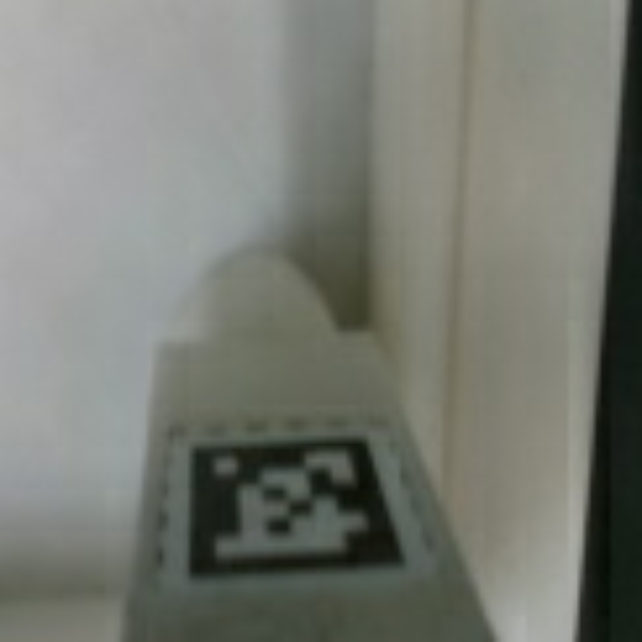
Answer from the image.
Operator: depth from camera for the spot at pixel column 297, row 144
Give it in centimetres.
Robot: 14 cm, roughly.
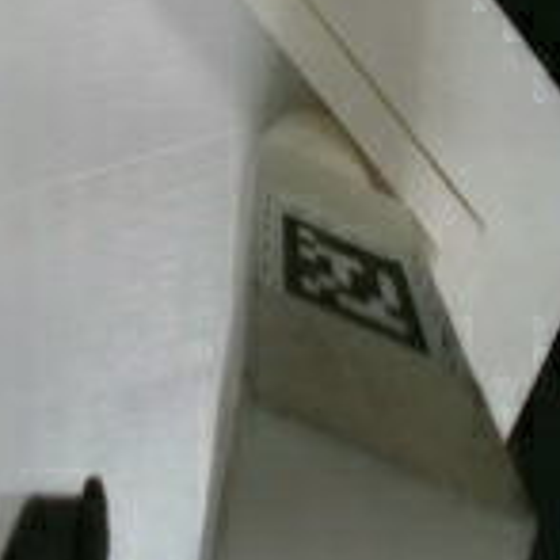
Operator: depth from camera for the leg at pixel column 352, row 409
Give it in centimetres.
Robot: 7 cm, roughly.
